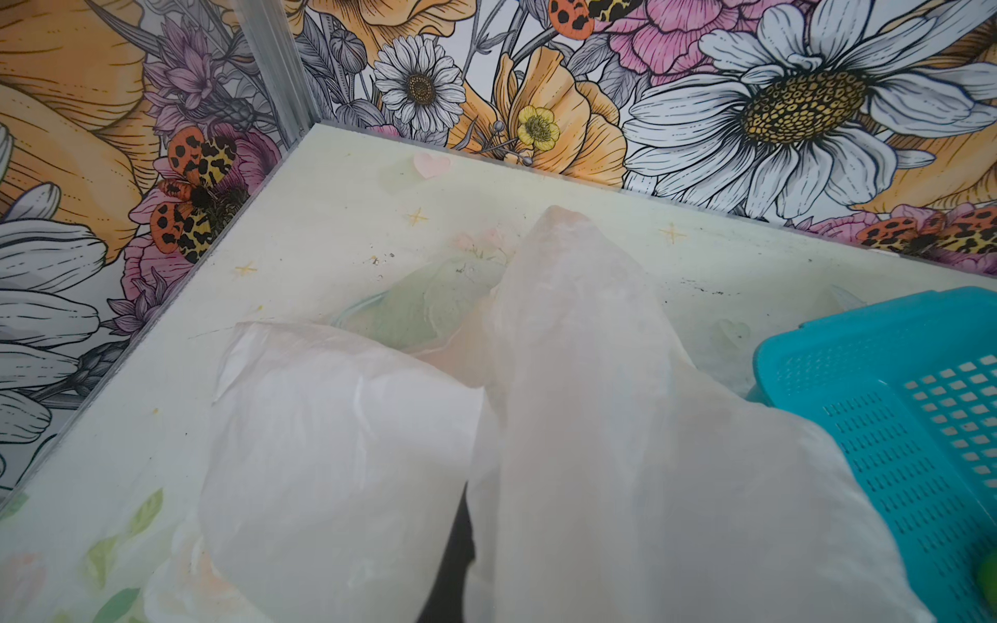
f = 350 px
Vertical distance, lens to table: 33.1 cm
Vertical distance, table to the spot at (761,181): 3.9 cm
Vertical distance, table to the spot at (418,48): 10.6 cm
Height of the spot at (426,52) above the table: 10.3 cm
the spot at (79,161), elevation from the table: 10.8 cm
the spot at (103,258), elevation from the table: 3.7 cm
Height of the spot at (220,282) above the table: 0.0 cm
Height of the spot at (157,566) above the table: 0.0 cm
